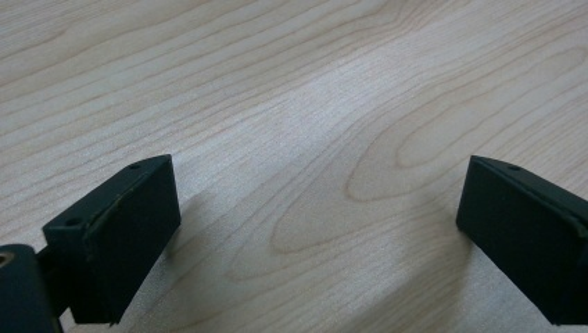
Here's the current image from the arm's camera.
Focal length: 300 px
pixel x=401, y=32 depth (from camera) - 9.9 cm
depth reading for pixel x=43, y=214 - 7.7 cm
dist pixel x=322, y=261 to pixel x=516, y=58 - 9.0 cm
camera range to pixel x=322, y=261 - 7.5 cm
distance from camera to pixel x=458, y=158 - 8.5 cm
viewer distance to pixel x=502, y=115 - 8.9 cm
